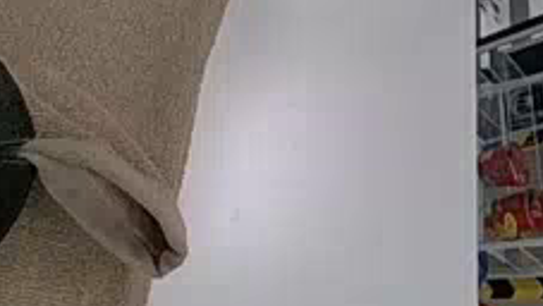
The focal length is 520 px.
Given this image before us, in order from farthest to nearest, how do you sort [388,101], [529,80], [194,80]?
[529,80] → [388,101] → [194,80]

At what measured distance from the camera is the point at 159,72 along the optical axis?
289mm

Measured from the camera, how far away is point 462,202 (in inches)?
21.65

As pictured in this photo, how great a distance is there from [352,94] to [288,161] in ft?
0.375

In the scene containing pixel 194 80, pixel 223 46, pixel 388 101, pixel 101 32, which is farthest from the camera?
pixel 388 101

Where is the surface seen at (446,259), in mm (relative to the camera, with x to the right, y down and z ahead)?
(158, 97, 498)

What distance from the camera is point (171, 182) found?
0.277 metres

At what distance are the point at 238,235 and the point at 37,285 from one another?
13.2 cm

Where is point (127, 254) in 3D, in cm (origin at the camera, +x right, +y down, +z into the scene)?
(-6.8, 4.8, 24.1)

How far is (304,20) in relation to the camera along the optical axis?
0.427 m

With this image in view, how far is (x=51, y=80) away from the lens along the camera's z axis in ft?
0.783

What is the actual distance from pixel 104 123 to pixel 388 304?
10.70 inches

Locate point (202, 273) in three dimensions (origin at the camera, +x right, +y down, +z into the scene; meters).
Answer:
(-0.040, 0.069, 0.293)

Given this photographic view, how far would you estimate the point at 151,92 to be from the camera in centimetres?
28.2

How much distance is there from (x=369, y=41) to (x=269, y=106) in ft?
0.555

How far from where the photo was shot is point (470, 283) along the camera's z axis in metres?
0.520

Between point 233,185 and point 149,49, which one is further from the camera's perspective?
point 233,185

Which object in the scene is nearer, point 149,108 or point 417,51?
point 149,108

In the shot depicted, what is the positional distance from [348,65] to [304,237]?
0.549 feet

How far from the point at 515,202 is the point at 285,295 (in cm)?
147.3

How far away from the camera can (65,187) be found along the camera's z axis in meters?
0.215

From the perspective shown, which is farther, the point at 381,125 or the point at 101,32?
the point at 381,125

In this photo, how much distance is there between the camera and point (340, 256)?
38.7cm
